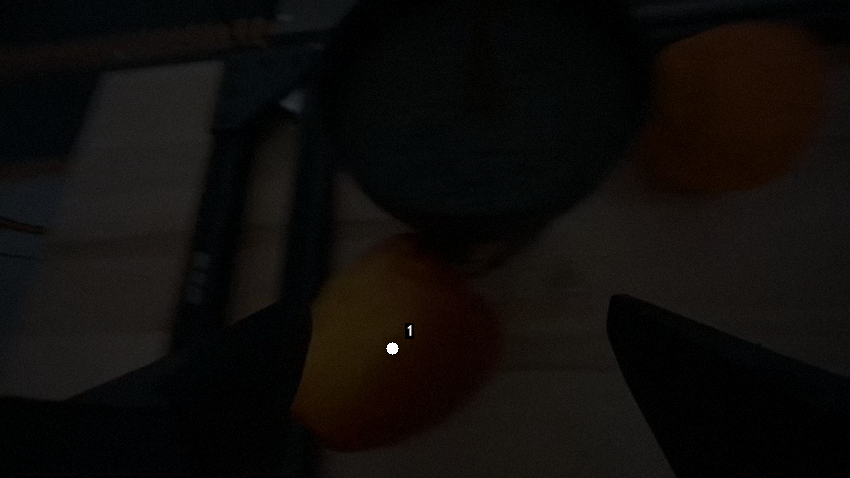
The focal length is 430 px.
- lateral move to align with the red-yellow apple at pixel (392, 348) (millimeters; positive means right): -23
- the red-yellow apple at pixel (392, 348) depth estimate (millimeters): 156
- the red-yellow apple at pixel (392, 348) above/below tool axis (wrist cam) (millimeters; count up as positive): -34
